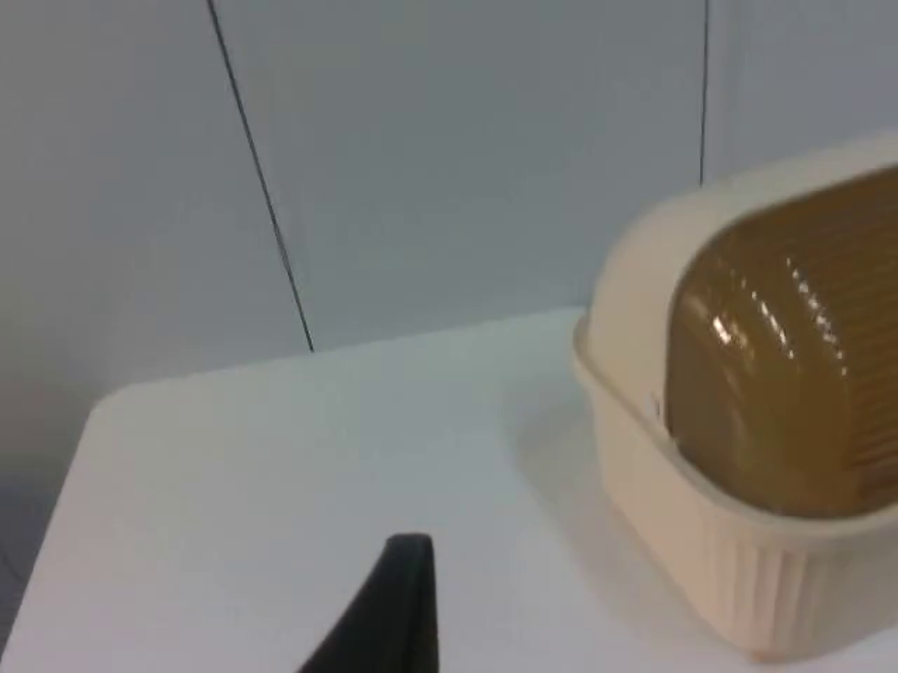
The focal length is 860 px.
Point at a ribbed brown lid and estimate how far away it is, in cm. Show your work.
Position in the image: (780, 398)
Opposite edges: (781, 205), (781, 512)
Size in the image = 512 - 205 = 307 px
Physical size: about 16.1 cm
Depth = focal length * physical size / size in the image = 860 * 16.1 / 307 = 45.1 cm
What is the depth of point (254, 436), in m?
0.762
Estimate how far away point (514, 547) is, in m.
0.614
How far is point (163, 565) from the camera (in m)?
0.644
